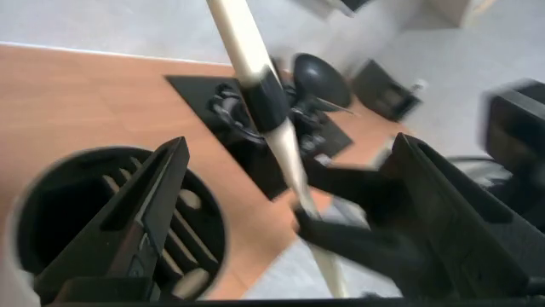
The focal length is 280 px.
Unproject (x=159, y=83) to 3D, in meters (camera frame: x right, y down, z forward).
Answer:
(-0.274, -0.172, 0.659)

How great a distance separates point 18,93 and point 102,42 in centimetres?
24.4

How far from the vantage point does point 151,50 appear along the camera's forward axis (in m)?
0.70

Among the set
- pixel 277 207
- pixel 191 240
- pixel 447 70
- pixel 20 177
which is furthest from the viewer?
pixel 447 70

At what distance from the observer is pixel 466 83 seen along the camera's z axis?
1.44 meters

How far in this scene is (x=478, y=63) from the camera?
140.0 cm

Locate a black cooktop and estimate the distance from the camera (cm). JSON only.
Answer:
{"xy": [192, 87], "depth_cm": 73.6}

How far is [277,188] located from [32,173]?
0.46 metres

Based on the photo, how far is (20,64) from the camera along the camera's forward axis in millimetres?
447

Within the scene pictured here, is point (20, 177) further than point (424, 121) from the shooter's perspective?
No

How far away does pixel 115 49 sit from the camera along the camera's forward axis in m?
0.63

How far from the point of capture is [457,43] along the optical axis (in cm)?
141.3

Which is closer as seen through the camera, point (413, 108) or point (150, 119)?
point (150, 119)

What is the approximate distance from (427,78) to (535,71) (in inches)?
17.75

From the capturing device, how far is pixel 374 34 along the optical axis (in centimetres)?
138.9

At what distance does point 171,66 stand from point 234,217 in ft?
1.55

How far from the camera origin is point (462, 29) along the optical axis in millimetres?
1385

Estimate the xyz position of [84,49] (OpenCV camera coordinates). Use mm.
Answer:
(-400, -225, 574)
